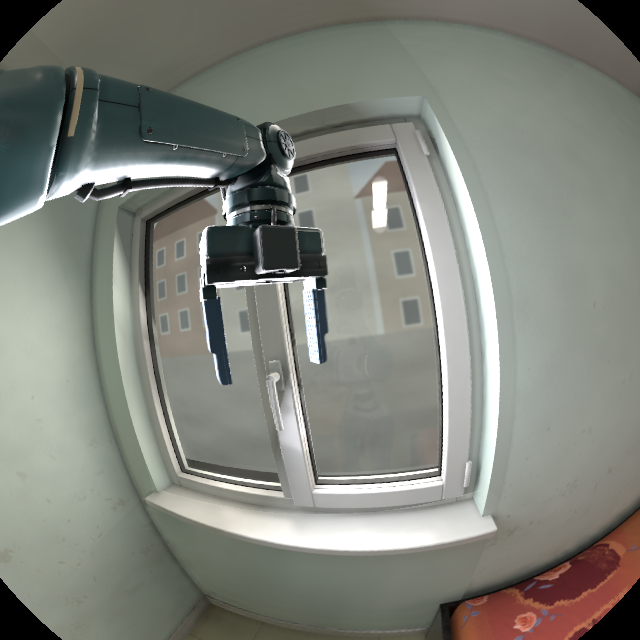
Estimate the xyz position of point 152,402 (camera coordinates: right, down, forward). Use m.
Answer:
(-0.586, 0.289, 0.696)

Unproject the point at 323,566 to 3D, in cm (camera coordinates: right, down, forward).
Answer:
(1.1, 74.4, 48.2)

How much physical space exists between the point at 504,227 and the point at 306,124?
0.544 metres

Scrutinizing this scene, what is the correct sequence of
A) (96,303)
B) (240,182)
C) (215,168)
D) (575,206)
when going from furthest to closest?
(96,303), (575,206), (240,182), (215,168)

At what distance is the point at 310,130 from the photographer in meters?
0.541

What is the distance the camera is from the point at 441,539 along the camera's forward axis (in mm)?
367

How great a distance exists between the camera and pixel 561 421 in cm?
34.5

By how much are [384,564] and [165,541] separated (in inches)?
38.71

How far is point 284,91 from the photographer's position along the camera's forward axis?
0.480 meters

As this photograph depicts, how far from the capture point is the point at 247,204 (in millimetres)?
185

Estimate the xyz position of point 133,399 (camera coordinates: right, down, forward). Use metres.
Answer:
(-0.641, 0.273, 0.652)

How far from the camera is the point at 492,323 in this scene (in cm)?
41.3

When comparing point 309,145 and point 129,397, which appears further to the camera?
point 129,397

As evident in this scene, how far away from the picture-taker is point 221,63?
538 millimetres

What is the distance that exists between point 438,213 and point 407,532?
2.506 ft

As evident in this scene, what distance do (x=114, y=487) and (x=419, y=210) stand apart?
135.2 cm

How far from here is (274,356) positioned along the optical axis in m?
0.560

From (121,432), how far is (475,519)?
1.163m

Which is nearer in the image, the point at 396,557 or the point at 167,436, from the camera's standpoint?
the point at 396,557

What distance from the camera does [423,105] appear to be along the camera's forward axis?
17.02 inches

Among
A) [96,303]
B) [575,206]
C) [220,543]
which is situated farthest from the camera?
[96,303]

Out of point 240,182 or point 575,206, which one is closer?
point 240,182

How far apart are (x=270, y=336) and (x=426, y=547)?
640 millimetres
